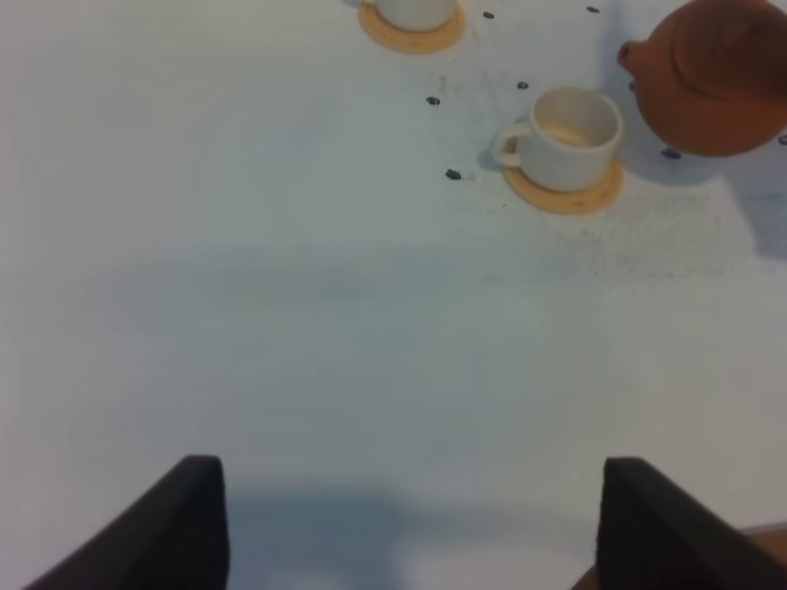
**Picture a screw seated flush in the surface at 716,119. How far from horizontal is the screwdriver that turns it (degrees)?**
12 deg

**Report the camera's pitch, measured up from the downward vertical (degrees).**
33 deg

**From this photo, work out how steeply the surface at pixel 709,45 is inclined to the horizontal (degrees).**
48 deg

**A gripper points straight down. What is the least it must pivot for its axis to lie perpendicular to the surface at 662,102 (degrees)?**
86 deg

